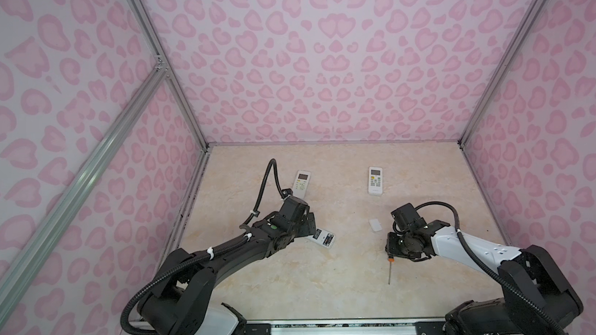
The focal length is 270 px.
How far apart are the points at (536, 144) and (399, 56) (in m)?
0.531
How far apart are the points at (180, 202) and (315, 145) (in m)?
0.599
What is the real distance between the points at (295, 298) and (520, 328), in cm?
56.2
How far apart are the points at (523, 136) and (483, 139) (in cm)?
22.0
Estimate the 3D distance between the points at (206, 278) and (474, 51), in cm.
105.9
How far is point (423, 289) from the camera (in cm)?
83.6
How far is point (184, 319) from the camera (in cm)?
41.6
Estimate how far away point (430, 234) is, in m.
0.636
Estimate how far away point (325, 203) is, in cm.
103.2
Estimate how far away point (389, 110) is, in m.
1.141
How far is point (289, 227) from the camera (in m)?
0.685
